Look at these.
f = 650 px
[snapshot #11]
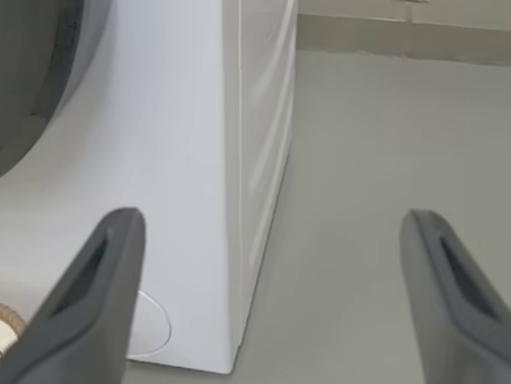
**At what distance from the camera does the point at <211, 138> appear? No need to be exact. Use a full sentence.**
The estimated depth of the point at <211, 138> from the camera is 45 cm.

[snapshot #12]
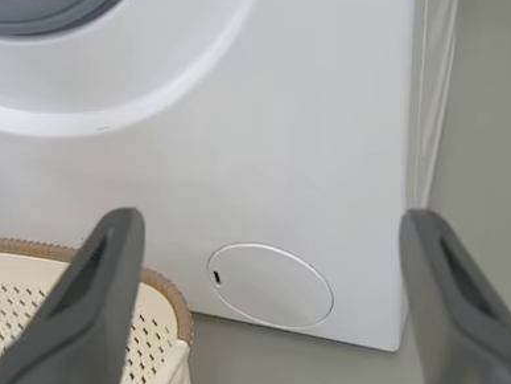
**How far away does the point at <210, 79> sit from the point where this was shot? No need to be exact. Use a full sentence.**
In camera coordinates, the point at <210, 79> has a depth of 41 cm.

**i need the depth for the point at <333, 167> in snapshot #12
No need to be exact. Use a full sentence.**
The estimated depth of the point at <333, 167> in snapshot #12 from the camera is 43 cm.

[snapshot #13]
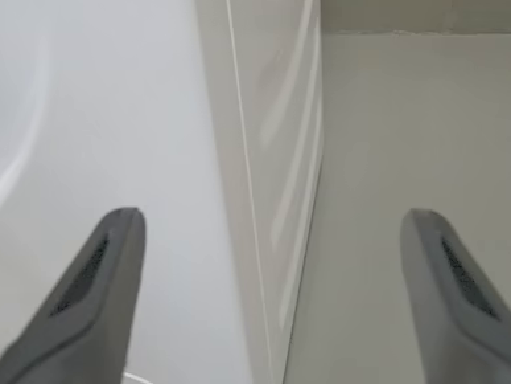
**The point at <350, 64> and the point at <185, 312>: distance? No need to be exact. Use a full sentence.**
The straight-line distance between the point at <350, 64> and the point at <185, 312> is 65 cm.

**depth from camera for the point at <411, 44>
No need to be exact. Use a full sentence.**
Along the camera's viewing axis, the point at <411, 44> is 99 cm out.

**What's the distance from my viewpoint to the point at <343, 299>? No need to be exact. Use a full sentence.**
In this image, the depth of the point at <343, 299> is roughly 65 cm.

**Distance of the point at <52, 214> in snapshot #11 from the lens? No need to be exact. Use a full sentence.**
The distance between the lens and the point at <52, 214> in snapshot #11 is 52 cm.

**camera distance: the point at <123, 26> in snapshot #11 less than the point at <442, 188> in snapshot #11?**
yes

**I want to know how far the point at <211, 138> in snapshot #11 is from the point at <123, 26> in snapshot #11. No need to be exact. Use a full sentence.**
The distance of the point at <211, 138> in snapshot #11 from the point at <123, 26> in snapshot #11 is about 10 cm.

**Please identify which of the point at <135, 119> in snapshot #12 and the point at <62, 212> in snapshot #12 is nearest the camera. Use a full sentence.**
Of the point at <135, 119> in snapshot #12 and the point at <62, 212> in snapshot #12, the camera is closer to the point at <135, 119> in snapshot #12.

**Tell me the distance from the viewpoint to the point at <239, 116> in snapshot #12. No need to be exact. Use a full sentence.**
The distance from the camera to the point at <239, 116> in snapshot #12 comes out to 42 cm.

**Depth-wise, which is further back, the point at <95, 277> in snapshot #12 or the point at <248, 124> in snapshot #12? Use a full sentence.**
Of the point at <95, 277> in snapshot #12 and the point at <248, 124> in snapshot #12, the one farther from the camera is the point at <248, 124> in snapshot #12.

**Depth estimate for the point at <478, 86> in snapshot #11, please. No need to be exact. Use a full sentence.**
Relative to the camera, the point at <478, 86> in snapshot #11 sits at a depth of 106 cm.

